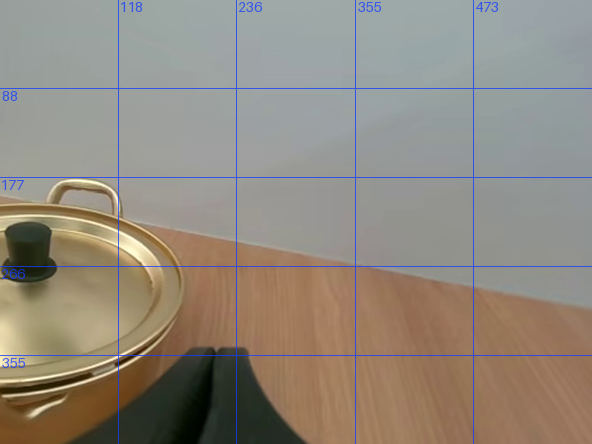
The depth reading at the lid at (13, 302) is 230 mm.
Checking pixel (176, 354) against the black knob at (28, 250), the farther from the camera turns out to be pixel (176, 354).
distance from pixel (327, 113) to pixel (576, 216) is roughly 269 mm
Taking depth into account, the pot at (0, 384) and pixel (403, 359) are 287 mm apart.
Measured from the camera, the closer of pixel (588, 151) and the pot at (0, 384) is the pot at (0, 384).
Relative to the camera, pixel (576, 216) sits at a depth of 494 mm.
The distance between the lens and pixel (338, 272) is 490 mm.
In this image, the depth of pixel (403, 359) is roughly 385 mm.
